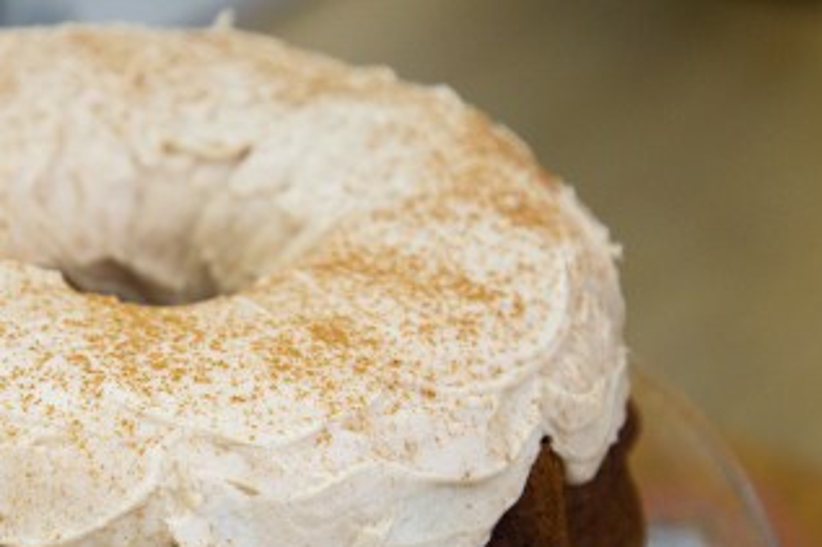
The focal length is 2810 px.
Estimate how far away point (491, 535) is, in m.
0.615
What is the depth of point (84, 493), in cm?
57.3
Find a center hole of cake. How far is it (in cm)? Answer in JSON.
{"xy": [138, 283], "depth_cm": 69.9}
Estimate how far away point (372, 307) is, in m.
0.619
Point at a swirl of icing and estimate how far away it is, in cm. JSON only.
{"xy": [198, 392], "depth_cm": 58.7}
